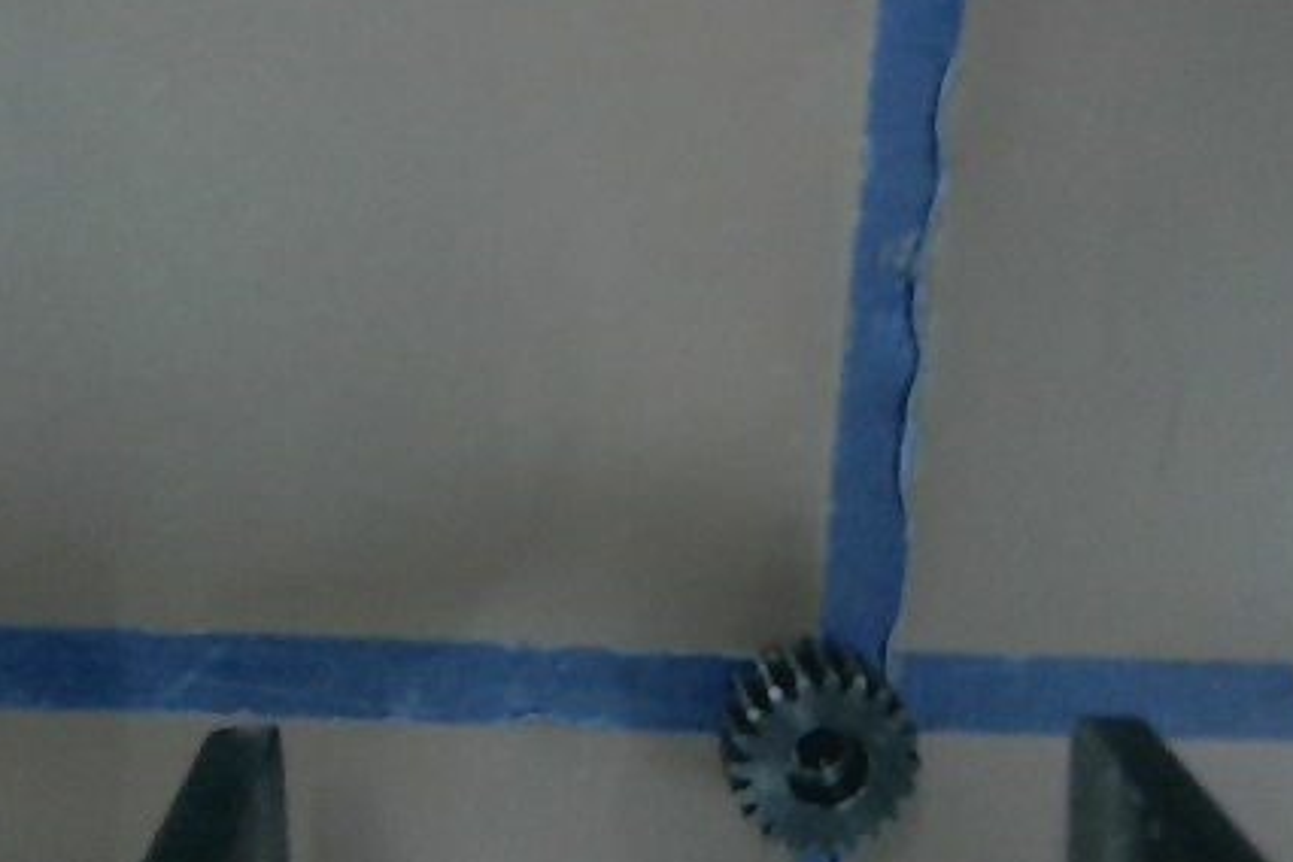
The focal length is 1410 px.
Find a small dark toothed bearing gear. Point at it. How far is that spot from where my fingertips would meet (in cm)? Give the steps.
Where the fingertips would meet: at (669, 762), depth ≈ 16.0 cm
Small dark toothed bearing gear: at (817, 739), depth ≈ 16.3 cm
Ahead = object depth - fingertip depth = 16.3 - 16.0 = 0.3 cm
Right of the fingertips ≈ 1.7 cm
Down from the fingertips ≈ -0.2 cm
Distance = sqrt(ahead^2 + right^2 + down^2) = sqrt(0.3^2 + 1.7^2 + (-0.2)^2) = 1.7 cm
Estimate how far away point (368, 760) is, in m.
0.17
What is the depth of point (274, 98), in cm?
15.7
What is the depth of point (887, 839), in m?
0.17
